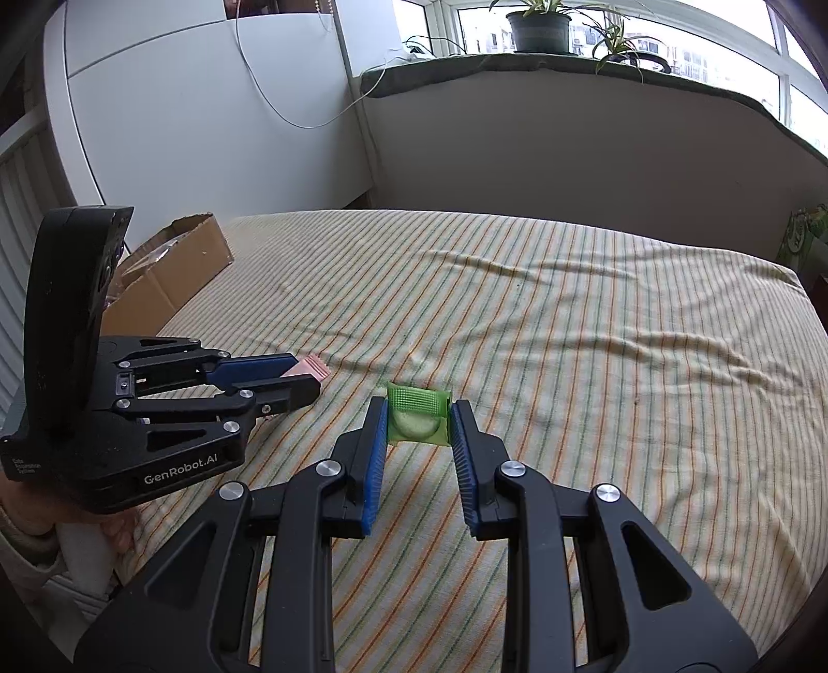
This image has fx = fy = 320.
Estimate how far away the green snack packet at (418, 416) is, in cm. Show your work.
Actual span ≈ 2.1 cm
Endpoints: (418, 442), (419, 388)
Apparent span = √((419 − 418)² + (442 − 388)²) = 54 px
Depth = focal length × actual span ÷ apparent span = 320 × 2.1 ÷ 54 = 12.4 cm
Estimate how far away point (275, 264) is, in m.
0.29
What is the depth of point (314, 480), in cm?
7.3
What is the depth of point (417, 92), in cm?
55.4
